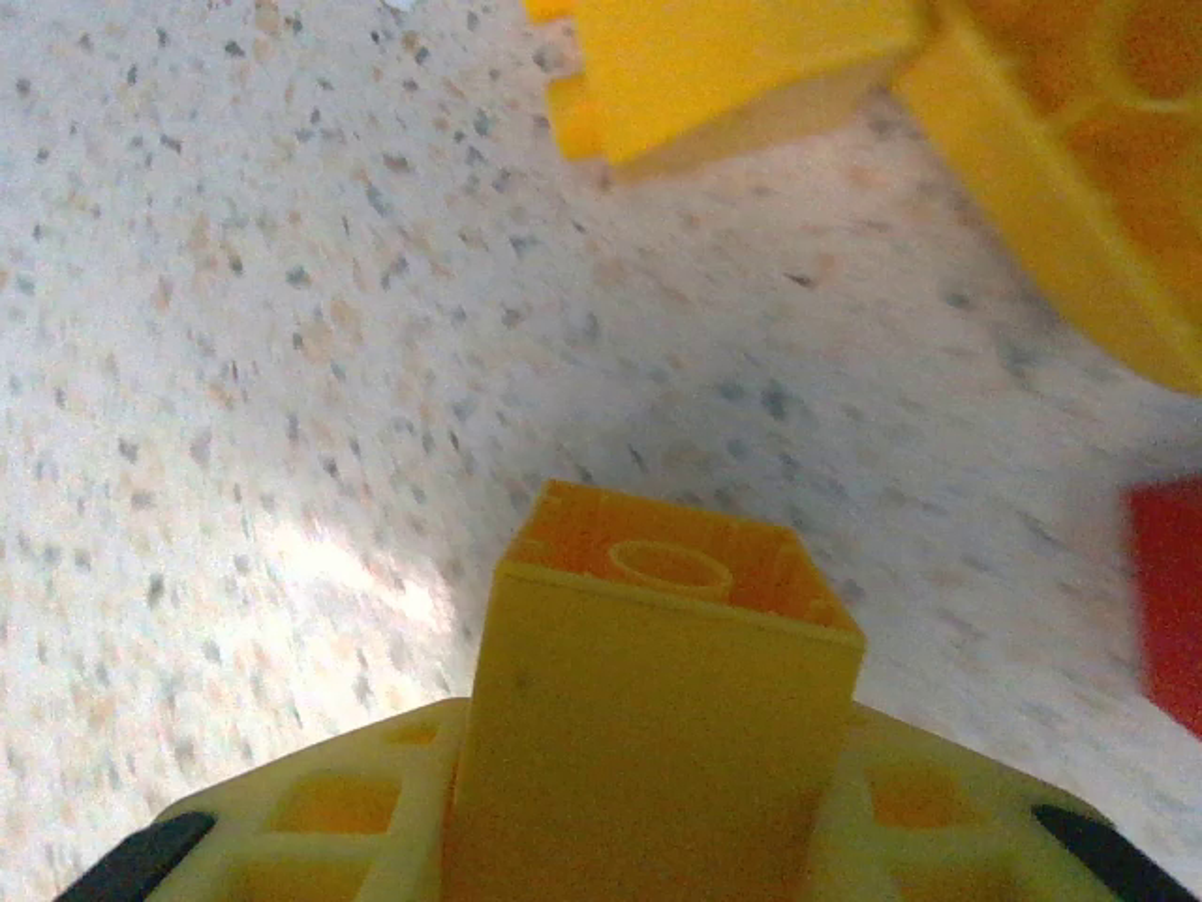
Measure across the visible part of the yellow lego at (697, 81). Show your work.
True size ≈ 3.5 cm
Opposite edges: (554, 81), (885, 81)
Size in the image = 885 − 554 = 331 px
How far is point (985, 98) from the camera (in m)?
0.071
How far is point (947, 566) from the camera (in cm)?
10.1
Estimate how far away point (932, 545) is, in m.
0.101
